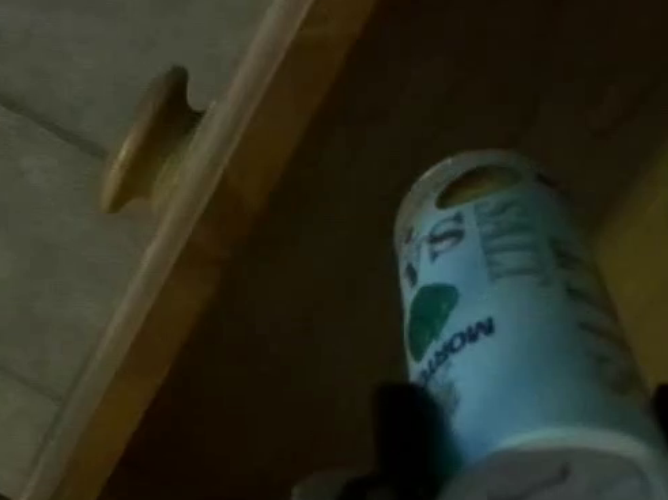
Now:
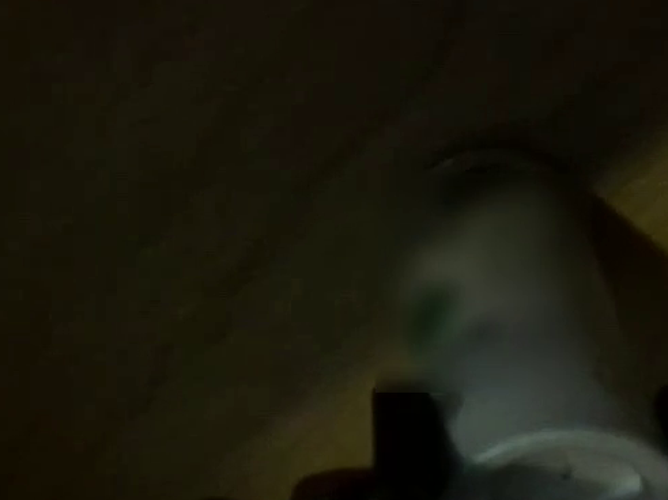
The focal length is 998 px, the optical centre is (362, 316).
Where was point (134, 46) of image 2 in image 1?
[348, 144]
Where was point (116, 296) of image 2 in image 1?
[365, 311]
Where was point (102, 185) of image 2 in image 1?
[343, 238]
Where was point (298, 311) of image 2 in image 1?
hidden
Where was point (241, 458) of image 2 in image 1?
hidden
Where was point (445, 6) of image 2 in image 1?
[541, 64]
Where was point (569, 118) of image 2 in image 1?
[642, 112]
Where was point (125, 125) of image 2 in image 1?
[352, 195]
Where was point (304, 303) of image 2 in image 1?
hidden
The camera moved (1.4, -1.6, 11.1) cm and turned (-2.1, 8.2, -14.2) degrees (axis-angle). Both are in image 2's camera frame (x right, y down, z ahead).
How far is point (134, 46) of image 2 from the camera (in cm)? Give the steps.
In image 1: (348, 144)
Lens distortion: small
Corrected for the turn = (348, 144) rotated by (2.1, -8.2, 14.2) degrees = (253, 89)
Shift in x = 253 − 134 = 119 px
Pixels from centre = 253 − 362 = -109 px
Depth = (focal length × move right − pixels from centre × move ahead) ÷ shift = (998 × 1.4 − (-109) × 11.1) ÷ 119 = (1397.2 − (-1209.9)) ÷ 119 = 2607.1 ÷ 119 = 21.9 cm
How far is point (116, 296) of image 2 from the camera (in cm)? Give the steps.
In image 1: (365, 311)
Lens distortion: small
Corrected for the turn = (365, 311) rotated by (2.1, -8.2, 14.2) degrees = (228, 258)
Shift in x = 228 − 116 = 112 px
Pixels from centre = 228 − 362 = -134 px
Depth = (focal length × move right − pixels from centre × move ahead) ÷ shift = (998 × 1.4 − (-134) × 11.1) ÷ 112 = (1397.2 − (-1487.4)) ÷ 112 = 2884.6 ÷ 112 = 25.8 cm
